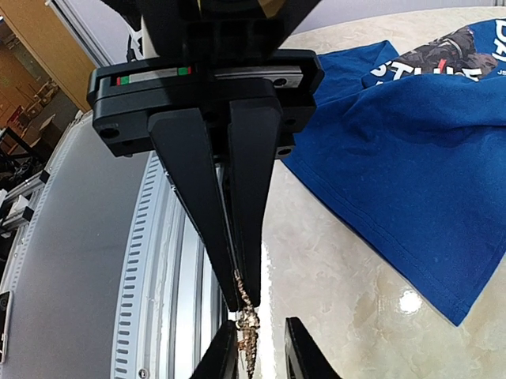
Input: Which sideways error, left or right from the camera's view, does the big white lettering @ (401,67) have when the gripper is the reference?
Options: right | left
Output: right
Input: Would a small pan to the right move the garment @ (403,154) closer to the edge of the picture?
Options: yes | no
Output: no
